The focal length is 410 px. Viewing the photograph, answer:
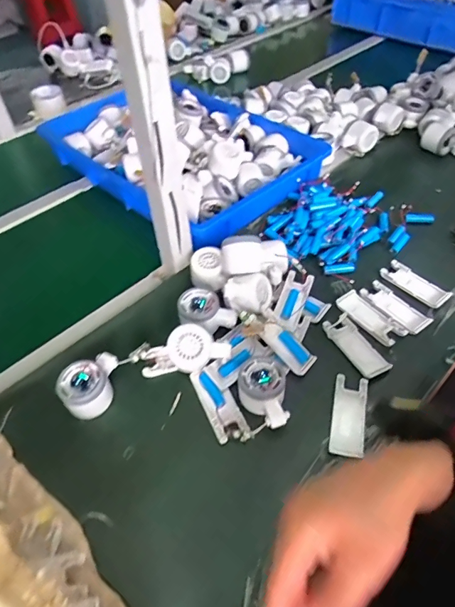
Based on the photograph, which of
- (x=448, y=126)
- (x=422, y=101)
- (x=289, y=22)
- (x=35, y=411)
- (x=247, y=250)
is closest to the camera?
(x=35, y=411)

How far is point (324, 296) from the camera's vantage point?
650 mm

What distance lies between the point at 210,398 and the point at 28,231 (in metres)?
0.69

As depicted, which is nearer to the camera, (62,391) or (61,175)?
(62,391)

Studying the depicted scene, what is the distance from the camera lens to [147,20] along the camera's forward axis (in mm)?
418

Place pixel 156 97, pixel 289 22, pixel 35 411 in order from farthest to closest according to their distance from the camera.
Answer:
pixel 289 22
pixel 35 411
pixel 156 97

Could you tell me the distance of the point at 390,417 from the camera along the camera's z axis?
365 mm

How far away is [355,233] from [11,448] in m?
0.61

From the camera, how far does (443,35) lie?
50.19 inches

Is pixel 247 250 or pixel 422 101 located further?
pixel 422 101

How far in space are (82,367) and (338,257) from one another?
444 millimetres

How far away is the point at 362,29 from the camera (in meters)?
1.44

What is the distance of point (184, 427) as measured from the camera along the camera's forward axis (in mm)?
511

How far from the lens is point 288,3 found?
1640 mm

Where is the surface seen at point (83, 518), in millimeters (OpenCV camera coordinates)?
(-158, 235, 445)

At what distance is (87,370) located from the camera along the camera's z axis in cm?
51.4

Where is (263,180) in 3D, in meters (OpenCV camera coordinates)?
(0.072, -0.247, 0.818)

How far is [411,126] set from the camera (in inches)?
38.15

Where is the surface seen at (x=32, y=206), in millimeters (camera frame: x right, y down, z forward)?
(-440, -219, 916)

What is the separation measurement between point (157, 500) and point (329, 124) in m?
0.84

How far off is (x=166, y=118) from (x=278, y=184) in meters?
0.34

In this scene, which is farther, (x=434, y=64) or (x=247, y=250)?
(x=434, y=64)

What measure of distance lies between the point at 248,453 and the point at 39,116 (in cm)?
111.2
